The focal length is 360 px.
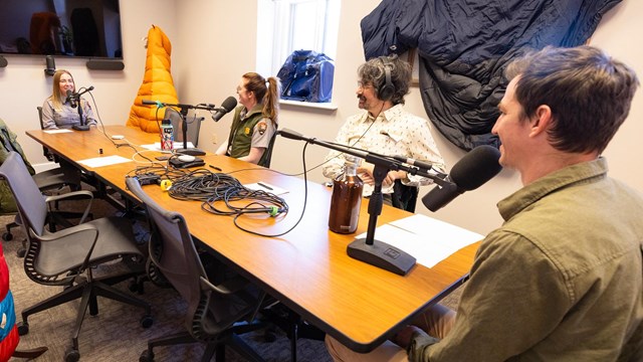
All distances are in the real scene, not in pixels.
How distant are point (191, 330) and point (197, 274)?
0.23 meters

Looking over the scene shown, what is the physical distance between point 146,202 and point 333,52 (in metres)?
2.80

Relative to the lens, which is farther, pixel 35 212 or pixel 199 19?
pixel 199 19

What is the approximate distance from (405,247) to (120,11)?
4705 millimetres

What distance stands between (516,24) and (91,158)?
2635mm

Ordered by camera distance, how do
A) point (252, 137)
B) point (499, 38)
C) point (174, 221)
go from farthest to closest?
1. point (252, 137)
2. point (499, 38)
3. point (174, 221)

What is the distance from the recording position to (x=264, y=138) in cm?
242

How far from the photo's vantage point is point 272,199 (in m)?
1.58

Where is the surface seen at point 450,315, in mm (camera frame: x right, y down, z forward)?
(440, 457, 1213)

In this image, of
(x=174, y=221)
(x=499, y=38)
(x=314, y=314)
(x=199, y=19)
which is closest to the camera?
(x=314, y=314)

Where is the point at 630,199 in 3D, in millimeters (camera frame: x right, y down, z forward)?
(637, 38, 733)

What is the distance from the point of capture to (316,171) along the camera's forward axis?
3453 mm

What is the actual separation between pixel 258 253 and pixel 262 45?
3.21 m

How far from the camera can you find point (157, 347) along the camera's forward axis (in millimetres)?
1634

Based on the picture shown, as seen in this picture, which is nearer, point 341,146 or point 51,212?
point 341,146

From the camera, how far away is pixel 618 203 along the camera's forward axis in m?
0.70

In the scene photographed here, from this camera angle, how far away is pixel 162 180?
174 cm

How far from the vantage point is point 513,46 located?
2.03 metres

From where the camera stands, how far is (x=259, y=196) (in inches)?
63.8

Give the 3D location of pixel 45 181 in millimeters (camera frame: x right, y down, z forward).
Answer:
(-1934, 4, 2494)

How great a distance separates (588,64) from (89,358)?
6.66 feet

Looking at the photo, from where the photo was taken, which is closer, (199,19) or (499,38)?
(499,38)

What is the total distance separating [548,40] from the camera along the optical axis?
6.35 ft
